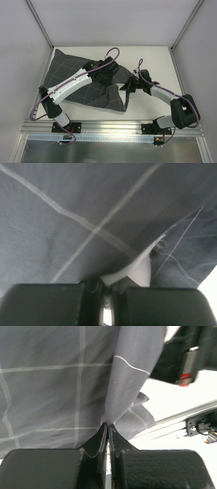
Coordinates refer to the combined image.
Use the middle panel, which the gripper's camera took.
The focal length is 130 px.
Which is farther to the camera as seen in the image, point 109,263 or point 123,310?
point 109,263

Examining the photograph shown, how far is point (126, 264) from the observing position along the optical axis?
0.347 feet

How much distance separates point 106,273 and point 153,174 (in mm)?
75

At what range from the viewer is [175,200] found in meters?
0.09

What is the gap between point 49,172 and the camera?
92 mm

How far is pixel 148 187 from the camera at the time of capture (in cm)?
8.6

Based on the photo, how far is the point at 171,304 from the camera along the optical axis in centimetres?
3.1

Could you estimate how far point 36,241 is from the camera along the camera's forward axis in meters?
0.12

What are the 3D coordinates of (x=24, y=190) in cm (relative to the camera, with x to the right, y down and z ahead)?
(-6.7, -4.3, 10.2)

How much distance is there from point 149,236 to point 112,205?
36 millimetres

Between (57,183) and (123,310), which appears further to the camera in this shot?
(57,183)

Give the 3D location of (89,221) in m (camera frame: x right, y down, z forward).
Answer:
(-0.016, -0.019, 0.101)

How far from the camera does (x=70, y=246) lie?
4.32 inches

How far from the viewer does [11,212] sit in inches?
4.32

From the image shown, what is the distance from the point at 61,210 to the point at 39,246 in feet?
0.13

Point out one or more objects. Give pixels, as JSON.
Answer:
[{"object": "white pillow", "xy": [140, 270]}]

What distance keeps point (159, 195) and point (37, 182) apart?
89 mm
